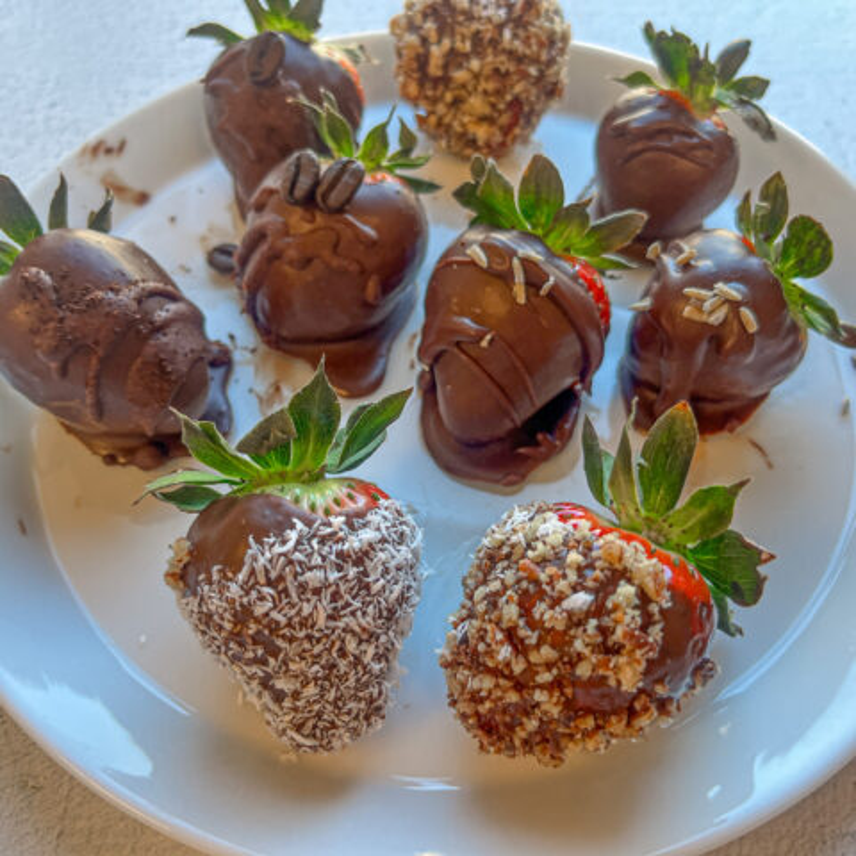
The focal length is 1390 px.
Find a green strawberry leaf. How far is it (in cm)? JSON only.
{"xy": [312, 423], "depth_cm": 22.7}
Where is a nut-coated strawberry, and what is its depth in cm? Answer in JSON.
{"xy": [598, 603], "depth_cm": 21.6}
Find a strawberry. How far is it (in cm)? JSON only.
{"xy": [300, 566], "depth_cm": 21.9}
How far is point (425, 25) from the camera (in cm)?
30.5
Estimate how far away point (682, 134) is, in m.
0.284
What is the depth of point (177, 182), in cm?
31.9
